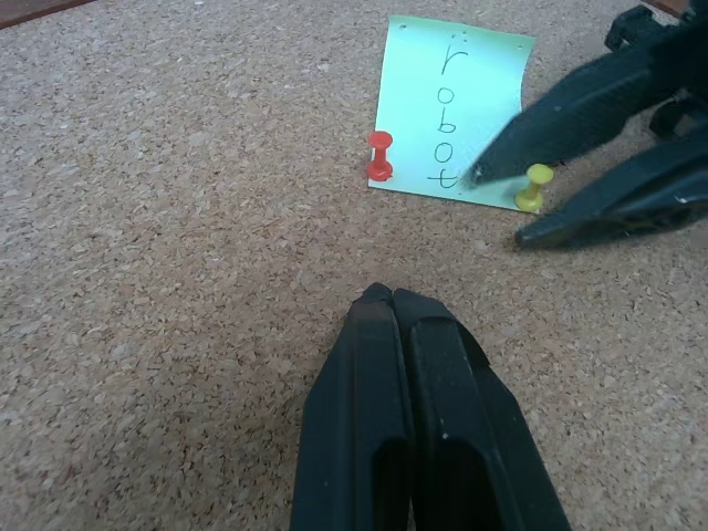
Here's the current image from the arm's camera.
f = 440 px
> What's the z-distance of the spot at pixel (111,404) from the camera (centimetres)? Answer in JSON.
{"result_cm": 9}
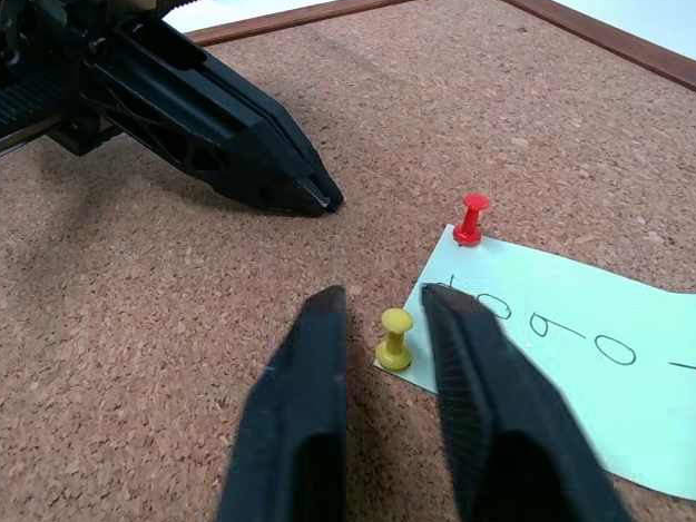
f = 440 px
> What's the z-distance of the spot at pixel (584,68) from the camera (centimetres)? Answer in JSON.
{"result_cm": 19}
